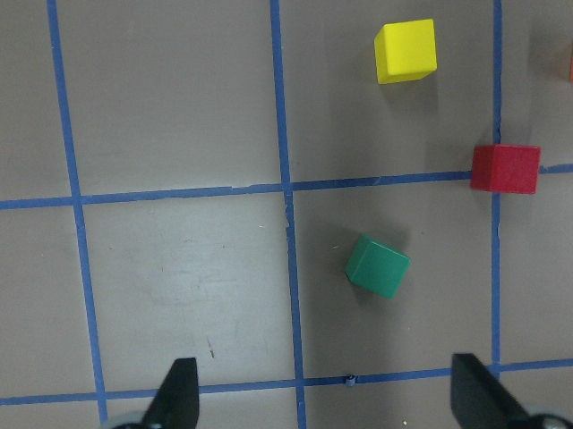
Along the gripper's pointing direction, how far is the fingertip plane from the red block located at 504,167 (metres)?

0.27 m along the approach axis.

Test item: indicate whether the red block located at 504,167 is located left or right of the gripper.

Easy: right.

